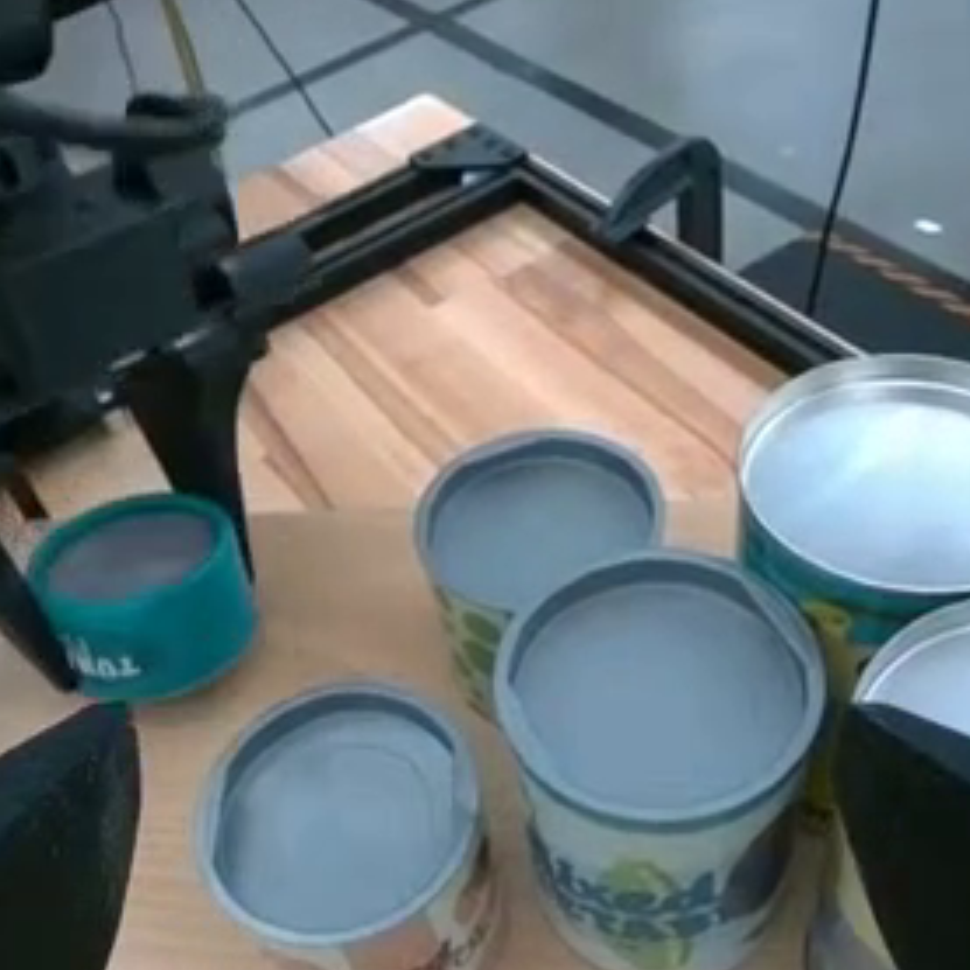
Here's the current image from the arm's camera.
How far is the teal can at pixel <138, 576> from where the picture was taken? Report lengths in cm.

34.6

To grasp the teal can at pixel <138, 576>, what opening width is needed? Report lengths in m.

0.058

